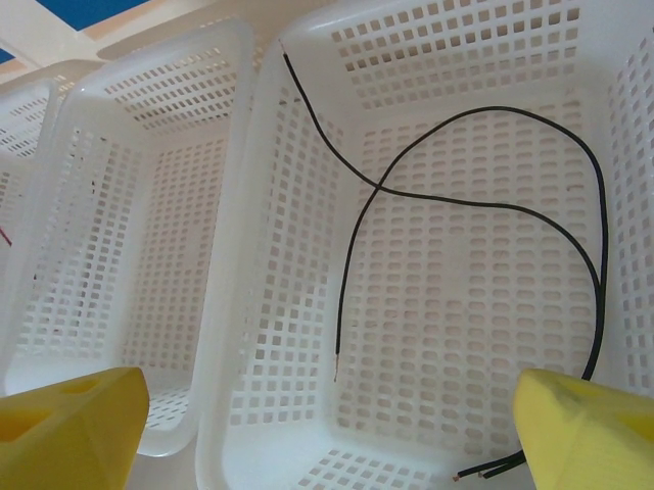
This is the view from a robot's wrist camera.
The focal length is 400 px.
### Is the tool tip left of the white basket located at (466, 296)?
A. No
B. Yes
B

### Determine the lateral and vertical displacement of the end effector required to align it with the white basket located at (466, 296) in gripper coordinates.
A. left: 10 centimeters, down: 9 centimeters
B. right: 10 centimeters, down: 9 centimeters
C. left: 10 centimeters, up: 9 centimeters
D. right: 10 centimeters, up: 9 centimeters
B

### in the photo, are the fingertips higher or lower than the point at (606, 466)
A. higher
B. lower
A

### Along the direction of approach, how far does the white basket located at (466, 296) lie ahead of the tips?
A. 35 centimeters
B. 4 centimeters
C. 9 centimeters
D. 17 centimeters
D

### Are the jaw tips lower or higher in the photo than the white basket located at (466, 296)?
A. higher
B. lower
B

